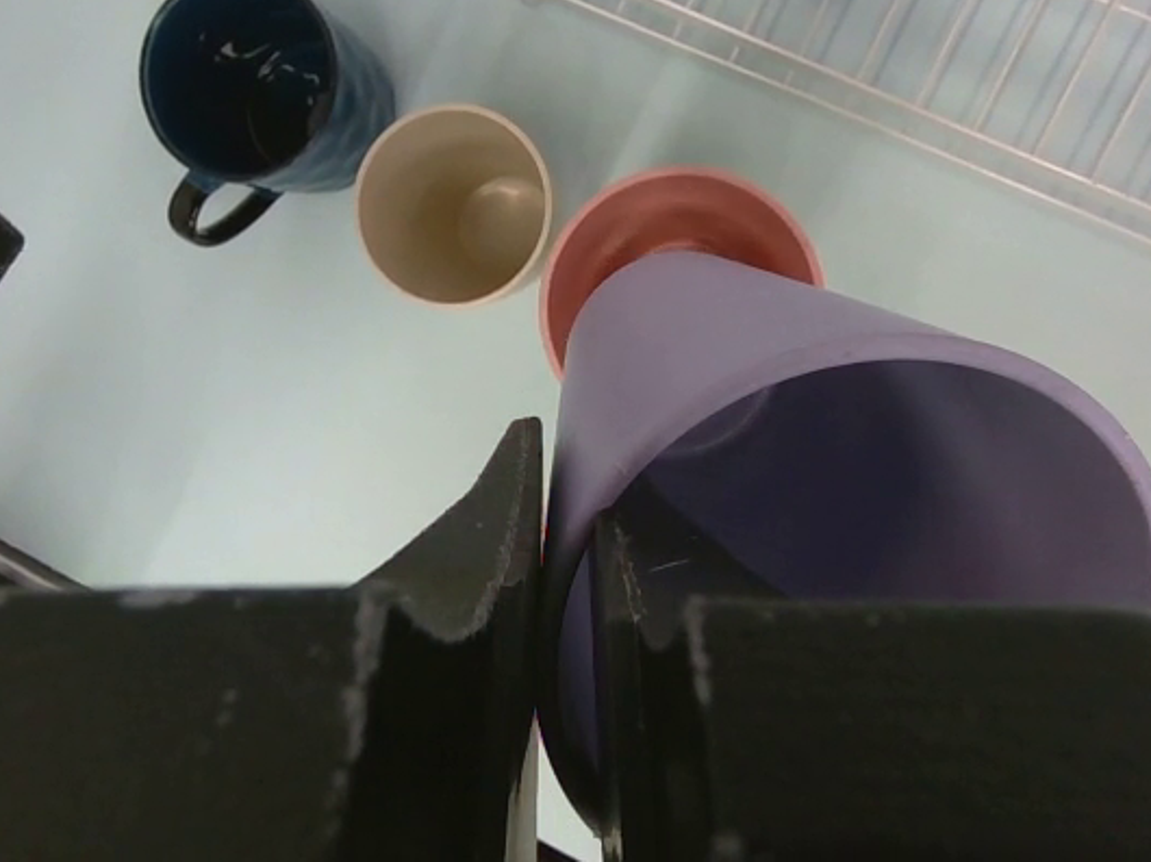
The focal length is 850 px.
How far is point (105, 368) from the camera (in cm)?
46.1
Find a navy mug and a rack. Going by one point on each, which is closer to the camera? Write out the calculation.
Navy mug: at (266, 96), depth ≈ 42.6 cm
Rack: at (1047, 27), depth ≈ 38.3 cm
Comparison: 38.3 < 42.6
Answer: rack
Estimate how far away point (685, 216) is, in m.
0.281
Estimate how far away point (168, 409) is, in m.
0.458
